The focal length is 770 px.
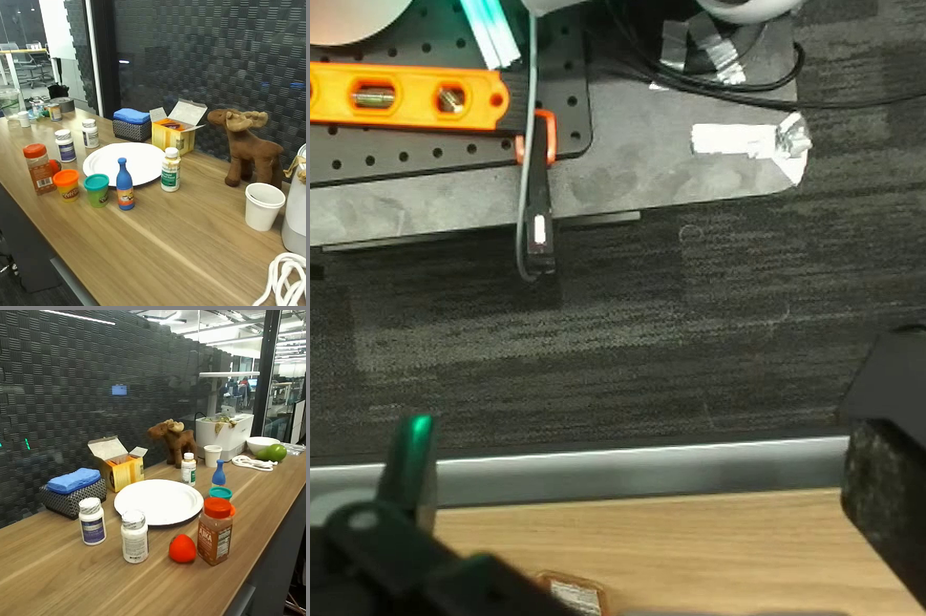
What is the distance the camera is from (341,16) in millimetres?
496

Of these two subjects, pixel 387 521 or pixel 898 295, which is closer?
pixel 387 521

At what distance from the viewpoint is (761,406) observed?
4.990 feet

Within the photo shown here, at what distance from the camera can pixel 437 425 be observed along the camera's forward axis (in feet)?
4.886

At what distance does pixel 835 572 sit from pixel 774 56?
1.162 ft

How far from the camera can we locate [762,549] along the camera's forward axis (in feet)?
1.522

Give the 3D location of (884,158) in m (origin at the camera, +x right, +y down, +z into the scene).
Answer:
(0.481, -0.274, 1.523)

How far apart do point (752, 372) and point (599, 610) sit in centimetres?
109.9

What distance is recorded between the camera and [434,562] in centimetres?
9.7

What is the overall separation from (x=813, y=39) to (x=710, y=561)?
4.145 ft

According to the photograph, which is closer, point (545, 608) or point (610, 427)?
point (545, 608)

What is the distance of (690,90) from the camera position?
575 mm

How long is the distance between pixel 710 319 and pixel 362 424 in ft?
2.345

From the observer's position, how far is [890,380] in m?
1.432

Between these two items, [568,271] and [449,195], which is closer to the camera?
[449,195]

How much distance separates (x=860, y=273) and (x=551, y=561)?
1.196 meters

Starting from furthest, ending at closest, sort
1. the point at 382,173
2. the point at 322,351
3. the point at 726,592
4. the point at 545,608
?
the point at 322,351 → the point at 382,173 → the point at 726,592 → the point at 545,608

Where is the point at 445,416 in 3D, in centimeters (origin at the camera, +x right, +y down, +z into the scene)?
(-34.1, 21.7, 148.9)

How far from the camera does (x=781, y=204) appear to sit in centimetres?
151.0

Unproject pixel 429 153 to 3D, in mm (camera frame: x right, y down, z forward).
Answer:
(-140, -115, 560)

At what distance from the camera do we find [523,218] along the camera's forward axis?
0.558 meters

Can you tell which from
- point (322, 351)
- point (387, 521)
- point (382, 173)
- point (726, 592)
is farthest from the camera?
point (322, 351)

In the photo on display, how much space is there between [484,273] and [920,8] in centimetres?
92.7
